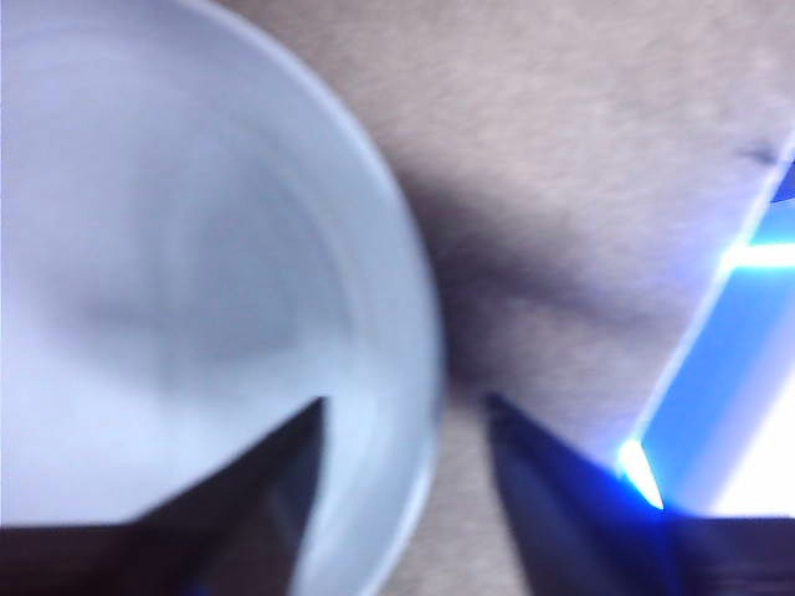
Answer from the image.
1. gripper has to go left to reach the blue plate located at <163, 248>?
yes
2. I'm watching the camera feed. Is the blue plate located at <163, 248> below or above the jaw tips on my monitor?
above
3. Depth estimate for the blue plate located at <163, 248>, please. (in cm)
16.6
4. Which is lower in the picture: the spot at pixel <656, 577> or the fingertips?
the spot at pixel <656, 577>
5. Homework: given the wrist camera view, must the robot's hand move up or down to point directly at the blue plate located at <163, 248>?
up
